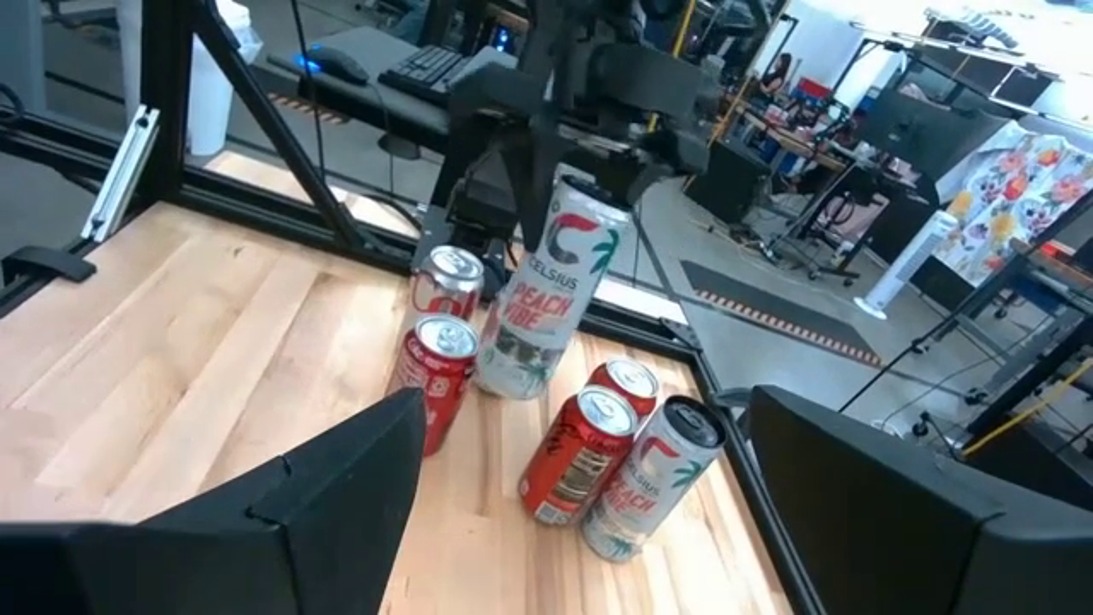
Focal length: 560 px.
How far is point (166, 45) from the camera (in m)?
0.550
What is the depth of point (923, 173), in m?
4.355
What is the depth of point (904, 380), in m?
3.537
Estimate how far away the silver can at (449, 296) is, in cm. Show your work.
Real span ≈ 6.7 cm
Edge pixels: (411, 288), (477, 303)
Span in pixels = √((477 − 411)² + (303 − 288)²) = 68 px
Depth = focal length × real span / span in pixels = 560 × 6.7 / 68 = 55.2 cm
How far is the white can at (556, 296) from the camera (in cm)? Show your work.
Real span ≈ 5.4 cm
Edge pixels: (514, 274), (583, 310)
Span in pixels = √((583 − 514)² + (310 − 274)²) = 78 px
Depth = focal length × real span / span in pixels = 560 × 5.4 / 78 = 38.8 cm
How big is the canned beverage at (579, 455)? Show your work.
Real span ≈ 12.7 cm
Edge pixels: (541, 519), (616, 393)
Span in pixels = √((616 − 541)² + (519 − 393)²) = 147 px
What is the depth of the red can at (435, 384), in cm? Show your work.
Real span ≈ 5.9 cm
Edge pixels: (394, 370), (464, 394)
Span in pixels = √((464 − 394)² + (394 − 370)²) = 74 px
Depth = focal length × real span / span in pixels = 560 × 5.9 / 74 = 44.6 cm
